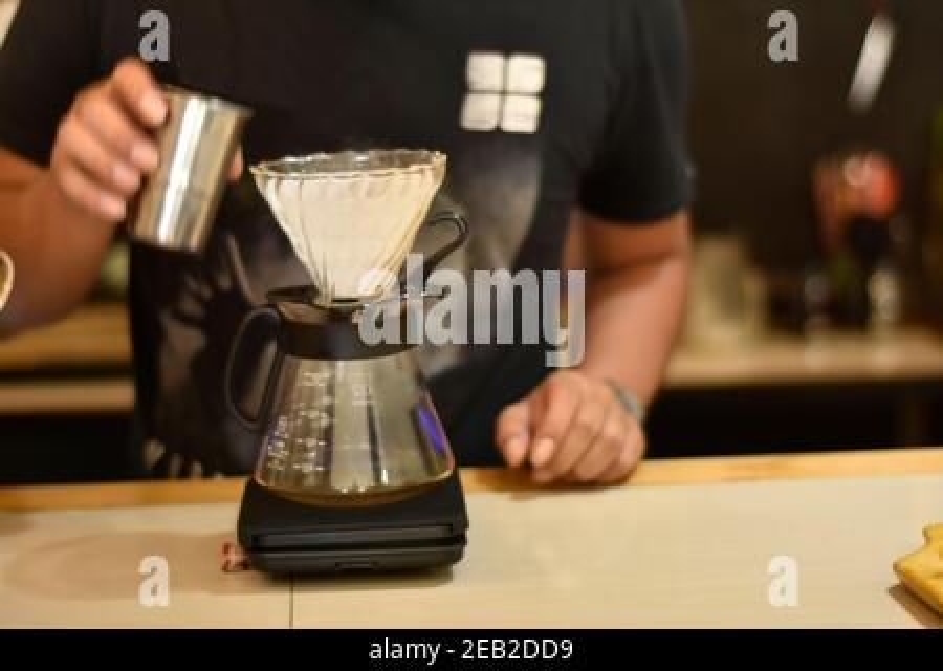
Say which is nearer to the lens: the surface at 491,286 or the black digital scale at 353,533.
The closer one is the black digital scale at 353,533.
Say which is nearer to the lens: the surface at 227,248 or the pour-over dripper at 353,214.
The closer one is the pour-over dripper at 353,214.
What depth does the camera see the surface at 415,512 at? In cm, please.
Close to 117.9 cm.
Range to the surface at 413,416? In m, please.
1.203 m, roughly.
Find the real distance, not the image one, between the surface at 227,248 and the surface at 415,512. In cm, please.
They're about 30.1 cm apart.
